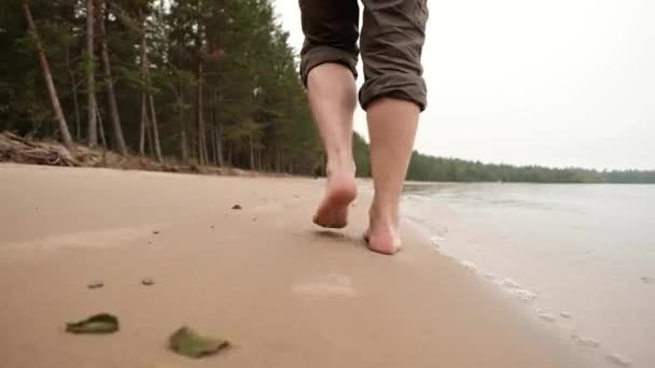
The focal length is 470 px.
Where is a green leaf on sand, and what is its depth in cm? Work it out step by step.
Pixel: (195, 343)
Opposite edges: (169, 340), (228, 345)
Size in the image = √((228 - 169)² + (345 - 340)²) = 59 px
Physical size ≈ 6.0 cm
Distance = focal length × physical size / size in the image = 470 × 6.0 / 59 = 47.8 cm
